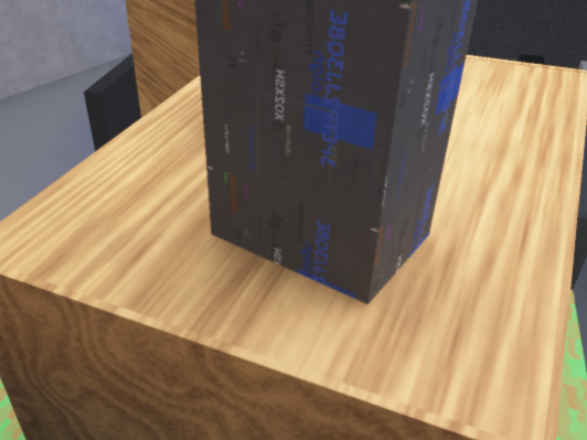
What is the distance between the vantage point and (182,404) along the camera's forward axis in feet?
0.95

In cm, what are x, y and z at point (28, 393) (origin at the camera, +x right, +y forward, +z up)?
(-16.3, 35.4, -10.6)

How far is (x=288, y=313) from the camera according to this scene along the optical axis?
0.28 meters

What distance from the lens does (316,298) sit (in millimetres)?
286

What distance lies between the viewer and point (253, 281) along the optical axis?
294 mm

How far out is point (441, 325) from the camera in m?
0.27

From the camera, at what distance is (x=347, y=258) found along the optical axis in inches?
10.86

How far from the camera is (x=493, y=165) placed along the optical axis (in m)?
0.39

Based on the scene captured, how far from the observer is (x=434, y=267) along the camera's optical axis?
308 mm

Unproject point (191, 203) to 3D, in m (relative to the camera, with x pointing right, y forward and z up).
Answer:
(-0.060, 0.350, 0.010)

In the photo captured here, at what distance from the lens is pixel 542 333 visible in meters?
0.27

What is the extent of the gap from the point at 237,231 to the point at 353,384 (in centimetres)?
10.4

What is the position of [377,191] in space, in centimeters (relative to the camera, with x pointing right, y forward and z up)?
(3.4, 24.9, 1.1)

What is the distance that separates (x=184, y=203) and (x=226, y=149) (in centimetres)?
7.5
